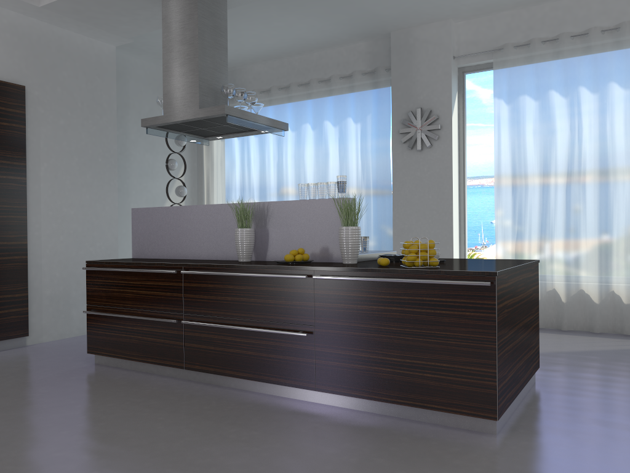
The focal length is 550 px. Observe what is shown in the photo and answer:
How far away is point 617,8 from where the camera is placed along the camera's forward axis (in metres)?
5.53

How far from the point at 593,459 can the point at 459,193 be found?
4277mm

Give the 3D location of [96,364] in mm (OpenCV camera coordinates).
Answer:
(-1788, 1052, 4472)

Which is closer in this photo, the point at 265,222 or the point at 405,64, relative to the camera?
the point at 265,222

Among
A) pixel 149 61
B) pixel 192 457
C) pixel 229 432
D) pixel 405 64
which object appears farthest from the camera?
pixel 149 61

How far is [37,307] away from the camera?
538 centimetres

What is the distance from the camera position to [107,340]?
435cm

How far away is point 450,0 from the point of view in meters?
5.76

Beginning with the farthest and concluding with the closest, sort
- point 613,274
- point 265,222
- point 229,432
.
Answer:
1. point 613,274
2. point 265,222
3. point 229,432

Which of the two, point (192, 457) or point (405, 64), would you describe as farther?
point (405, 64)

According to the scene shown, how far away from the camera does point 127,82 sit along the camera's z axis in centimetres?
740

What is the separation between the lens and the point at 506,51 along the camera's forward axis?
5992 millimetres

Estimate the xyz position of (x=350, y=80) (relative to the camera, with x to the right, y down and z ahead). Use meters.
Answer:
(0.46, -2.01, 7.06)

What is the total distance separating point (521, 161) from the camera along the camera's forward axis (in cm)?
597

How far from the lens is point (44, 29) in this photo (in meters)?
5.46

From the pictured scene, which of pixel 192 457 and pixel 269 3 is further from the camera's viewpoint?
pixel 269 3

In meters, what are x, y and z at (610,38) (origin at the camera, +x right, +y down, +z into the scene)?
(3.00, -2.01, 5.53)

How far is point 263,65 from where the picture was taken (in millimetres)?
7842

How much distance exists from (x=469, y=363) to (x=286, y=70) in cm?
577

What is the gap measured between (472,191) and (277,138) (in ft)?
9.11

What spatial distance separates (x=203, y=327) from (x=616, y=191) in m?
4.32

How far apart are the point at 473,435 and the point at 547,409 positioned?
0.69m

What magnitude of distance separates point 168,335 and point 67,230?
238 cm
